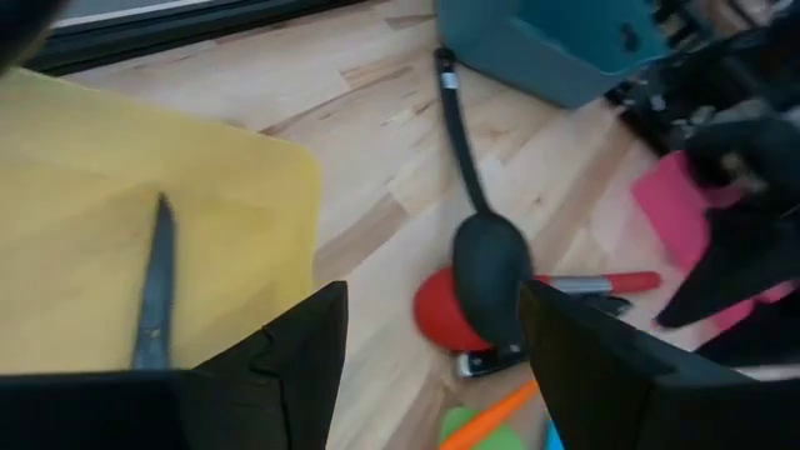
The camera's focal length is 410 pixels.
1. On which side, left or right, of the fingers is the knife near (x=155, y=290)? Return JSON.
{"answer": "left"}
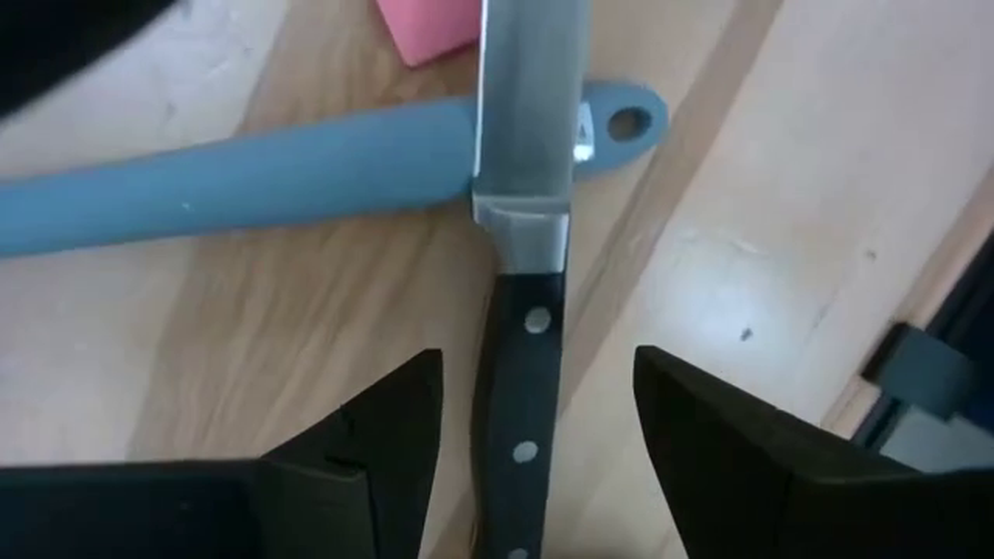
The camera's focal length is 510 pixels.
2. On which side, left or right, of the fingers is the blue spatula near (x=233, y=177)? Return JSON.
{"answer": "left"}
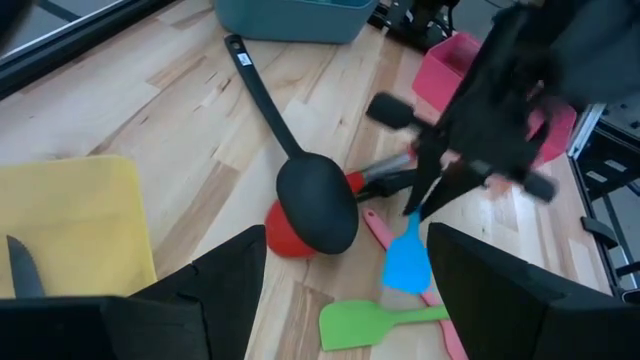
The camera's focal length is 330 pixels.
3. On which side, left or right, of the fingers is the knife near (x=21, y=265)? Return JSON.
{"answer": "left"}
